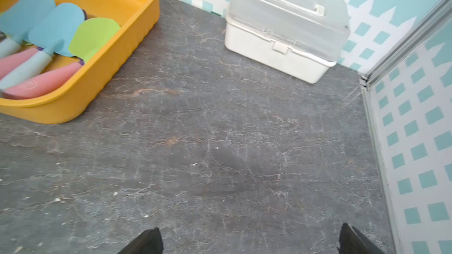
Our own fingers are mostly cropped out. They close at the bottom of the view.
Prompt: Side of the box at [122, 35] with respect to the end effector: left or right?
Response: left

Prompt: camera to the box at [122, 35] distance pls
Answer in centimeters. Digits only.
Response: 30.5

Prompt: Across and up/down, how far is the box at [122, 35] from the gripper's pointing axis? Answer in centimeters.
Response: left: 20.7, up: 9.4

